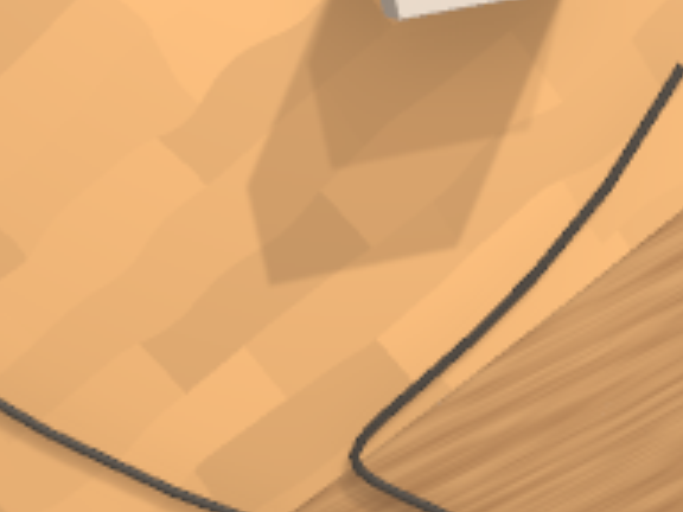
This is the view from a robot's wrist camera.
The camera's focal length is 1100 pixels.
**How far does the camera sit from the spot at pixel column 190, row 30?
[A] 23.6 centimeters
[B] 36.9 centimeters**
B

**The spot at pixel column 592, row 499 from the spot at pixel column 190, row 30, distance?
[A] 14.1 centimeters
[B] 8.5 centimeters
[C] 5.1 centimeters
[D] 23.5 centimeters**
D

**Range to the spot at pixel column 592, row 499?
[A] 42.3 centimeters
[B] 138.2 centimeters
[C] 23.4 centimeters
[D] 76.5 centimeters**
A

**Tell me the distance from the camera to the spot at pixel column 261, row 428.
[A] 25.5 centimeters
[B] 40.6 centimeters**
B

